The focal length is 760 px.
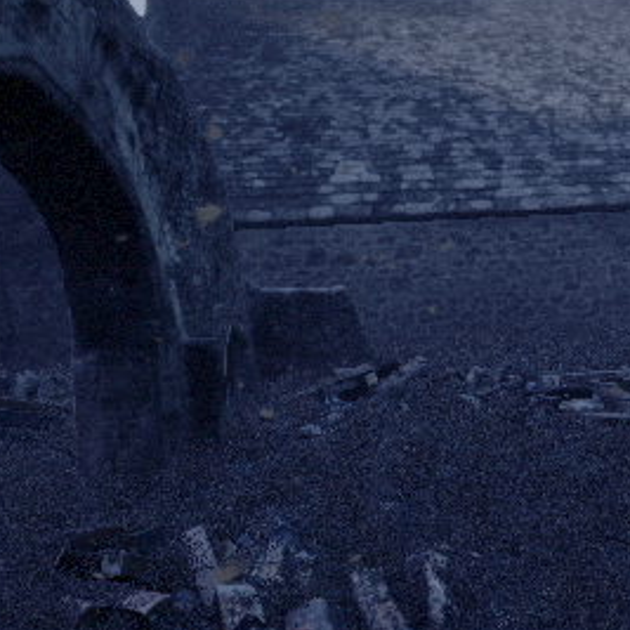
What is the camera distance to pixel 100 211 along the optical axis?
7.08 meters

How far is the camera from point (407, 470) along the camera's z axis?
703 cm

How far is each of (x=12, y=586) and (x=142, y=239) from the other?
3197mm

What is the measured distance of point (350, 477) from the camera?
6986 mm

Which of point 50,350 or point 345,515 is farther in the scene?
point 50,350

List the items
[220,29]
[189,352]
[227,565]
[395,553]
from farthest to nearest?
[220,29], [189,352], [227,565], [395,553]

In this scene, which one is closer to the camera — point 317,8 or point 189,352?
point 189,352

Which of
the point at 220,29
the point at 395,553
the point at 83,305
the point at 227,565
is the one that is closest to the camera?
the point at 395,553

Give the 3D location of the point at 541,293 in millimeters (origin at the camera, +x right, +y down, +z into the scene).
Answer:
(4517, -436, 14430)

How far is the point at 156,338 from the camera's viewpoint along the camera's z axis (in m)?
7.61

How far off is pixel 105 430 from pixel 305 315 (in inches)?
194

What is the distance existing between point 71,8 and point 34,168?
1327 millimetres

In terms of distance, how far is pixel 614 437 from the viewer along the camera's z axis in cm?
692

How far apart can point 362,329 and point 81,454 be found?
17.7 feet

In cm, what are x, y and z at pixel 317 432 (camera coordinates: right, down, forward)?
(10, 144, 969)

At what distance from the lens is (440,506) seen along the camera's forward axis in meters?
6.16

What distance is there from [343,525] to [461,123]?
1181 cm

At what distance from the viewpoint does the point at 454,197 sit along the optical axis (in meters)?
14.4

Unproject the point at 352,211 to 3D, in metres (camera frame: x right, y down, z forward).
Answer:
(0.78, -1.99, 14.29)

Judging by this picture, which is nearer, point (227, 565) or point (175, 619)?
point (175, 619)

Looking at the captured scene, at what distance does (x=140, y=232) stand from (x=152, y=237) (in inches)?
7.9

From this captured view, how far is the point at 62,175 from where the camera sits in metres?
6.58

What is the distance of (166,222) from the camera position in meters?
7.94
